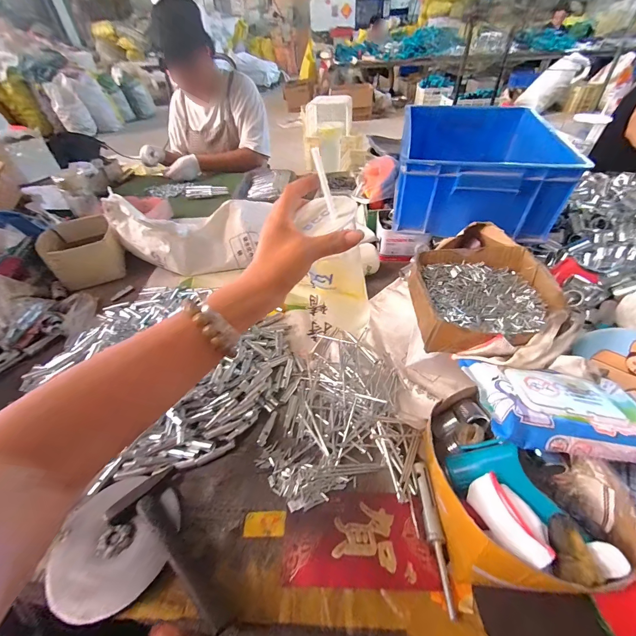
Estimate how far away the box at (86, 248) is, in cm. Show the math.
Edge pixels: (43, 262), (120, 241)
True size across the view ~ 19.3 cm
Size in the image = sqrt((120 - 43)**2 + (262 - 241)**2) = 80 px
Focal length ~ 310 px
Depth = focal length * true size / size in the image = 310 * 19.3 / 80 = 74.8 cm
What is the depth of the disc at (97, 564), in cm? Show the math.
Edge pixels: (171, 487), (59, 619)
True size across the view ~ 18.7 cm
Size in the image = sqrt((171 - 59)**2 + (619 - 487)**2) = 173 px
Depth = focal length * true size / size in the image = 310 * 18.7 / 173 = 33.5 cm
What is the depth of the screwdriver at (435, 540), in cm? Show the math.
Edge pixels: (416, 463), (456, 620)
True size across the view ~ 17.3 cm
Size in the image = sqrt((456 - 416)**2 + (620 - 463)**2) = 162 px
Depth = focal length * true size / size in the image = 310 * 17.3 / 162 = 33.1 cm
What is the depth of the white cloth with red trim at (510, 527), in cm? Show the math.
Edge pixels: (473, 480), (543, 569)
True size across the view ~ 9.7 cm
Size in the image = sqrt((543 - 473)**2 + (569 - 480)**2) = 113 px
Depth = focal length * true size / size in the image = 310 * 9.7 / 113 = 26.6 cm
